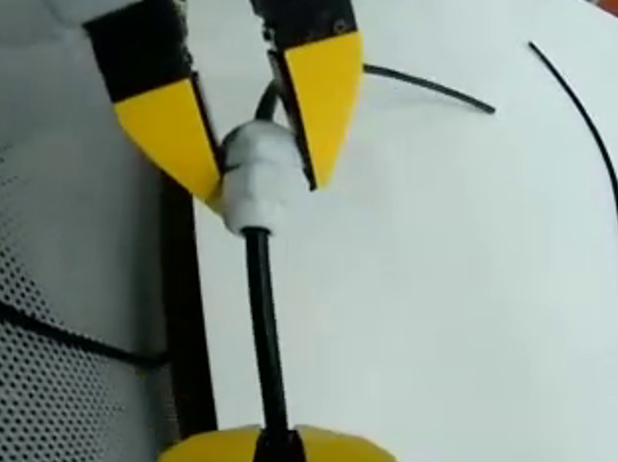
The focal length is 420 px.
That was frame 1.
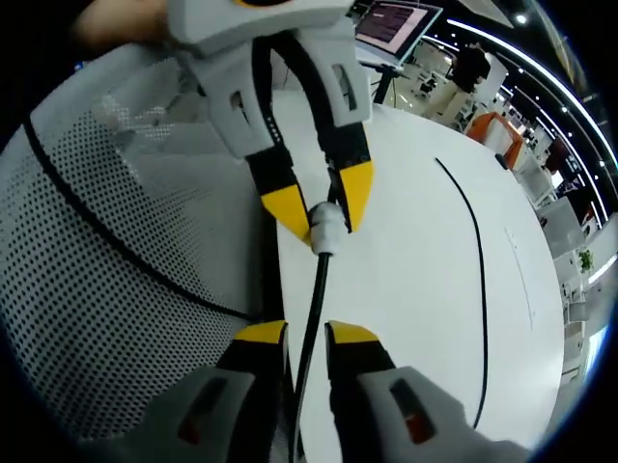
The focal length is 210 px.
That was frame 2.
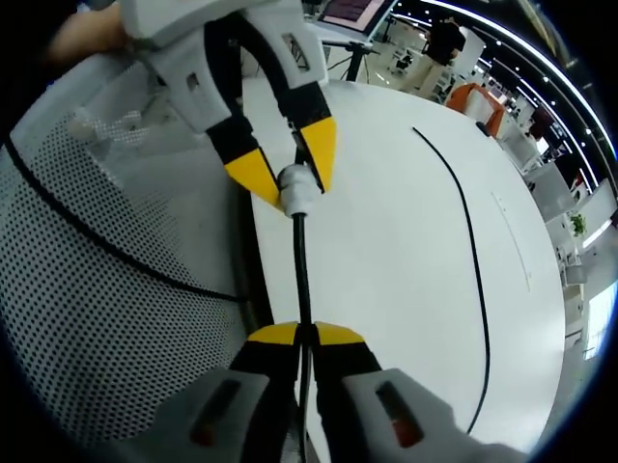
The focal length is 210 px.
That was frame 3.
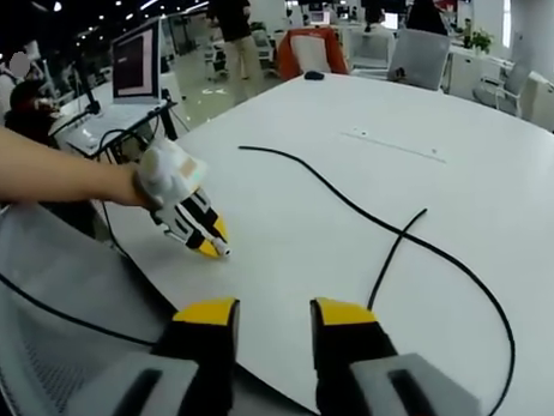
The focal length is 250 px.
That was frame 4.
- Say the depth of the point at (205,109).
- Approx. 342.8 centimetres.
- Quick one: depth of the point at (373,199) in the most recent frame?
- Approx. 44.6 centimetres.
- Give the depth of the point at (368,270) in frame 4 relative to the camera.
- Approx. 34.2 centimetres.
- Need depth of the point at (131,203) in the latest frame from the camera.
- Approx. 30.6 centimetres.
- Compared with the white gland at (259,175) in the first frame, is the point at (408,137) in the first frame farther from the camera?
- Yep.
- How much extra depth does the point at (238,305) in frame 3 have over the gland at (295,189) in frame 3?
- Approx. 7.7 centimetres.
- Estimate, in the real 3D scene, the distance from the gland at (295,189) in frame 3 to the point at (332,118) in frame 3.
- Approx. 4.3 centimetres.
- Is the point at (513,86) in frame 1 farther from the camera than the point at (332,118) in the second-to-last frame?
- Yep.
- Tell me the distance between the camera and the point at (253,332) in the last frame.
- Approx. 29.8 centimetres.
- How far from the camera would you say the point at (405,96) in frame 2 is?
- Approx. 321.8 centimetres.
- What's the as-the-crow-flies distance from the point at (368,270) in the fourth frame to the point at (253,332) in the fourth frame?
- Approx. 18.1 centimetres.
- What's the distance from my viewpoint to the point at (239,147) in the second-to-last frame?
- Approx. 9.3 centimetres.
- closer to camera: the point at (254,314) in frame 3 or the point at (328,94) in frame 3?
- The point at (254,314) in frame 3.
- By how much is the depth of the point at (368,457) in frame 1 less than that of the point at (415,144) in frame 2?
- 33.1 centimetres.
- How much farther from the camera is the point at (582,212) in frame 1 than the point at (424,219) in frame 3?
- 4.1 centimetres.
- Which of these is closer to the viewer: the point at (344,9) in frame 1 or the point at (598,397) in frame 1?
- The point at (344,9) in frame 1.
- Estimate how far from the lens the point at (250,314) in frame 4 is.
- Approx. 31.8 centimetres.
